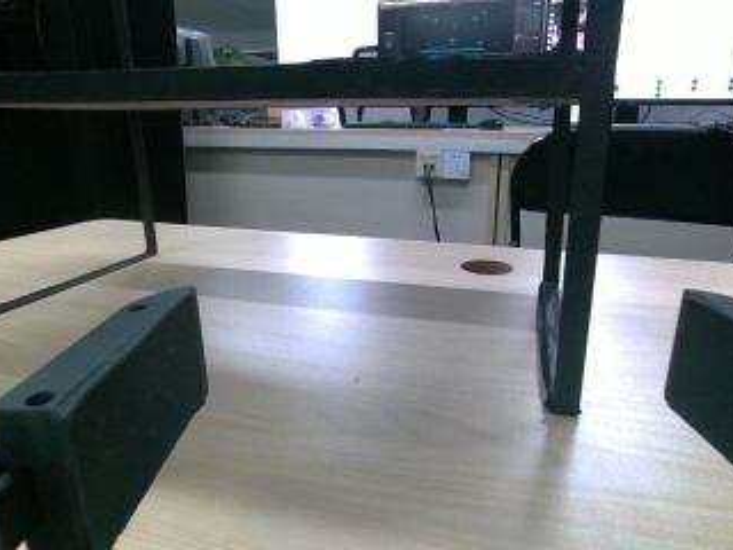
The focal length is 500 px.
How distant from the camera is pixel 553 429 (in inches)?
10.94

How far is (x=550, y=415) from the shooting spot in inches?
11.46

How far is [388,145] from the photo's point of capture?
5.360 ft

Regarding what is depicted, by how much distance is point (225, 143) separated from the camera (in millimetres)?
1784

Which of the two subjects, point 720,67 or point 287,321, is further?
point 720,67

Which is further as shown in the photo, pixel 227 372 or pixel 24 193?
pixel 24 193

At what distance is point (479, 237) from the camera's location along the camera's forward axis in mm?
1648

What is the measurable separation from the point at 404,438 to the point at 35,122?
1.635 meters

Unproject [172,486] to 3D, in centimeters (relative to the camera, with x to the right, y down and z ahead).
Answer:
(-9.1, 10.0, 23.9)

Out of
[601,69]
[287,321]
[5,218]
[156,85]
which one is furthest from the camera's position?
[5,218]

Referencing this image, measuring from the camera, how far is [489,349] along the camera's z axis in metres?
0.378

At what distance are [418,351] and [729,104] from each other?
182.3 centimetres

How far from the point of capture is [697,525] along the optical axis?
208mm

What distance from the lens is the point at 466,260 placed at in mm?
608

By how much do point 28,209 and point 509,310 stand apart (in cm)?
152.1

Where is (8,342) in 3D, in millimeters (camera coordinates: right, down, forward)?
(-275, 52, 393)

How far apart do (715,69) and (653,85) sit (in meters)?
0.194

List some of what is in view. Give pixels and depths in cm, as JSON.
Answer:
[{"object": "shelf leg", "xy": [573, 230], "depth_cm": 26.5}]
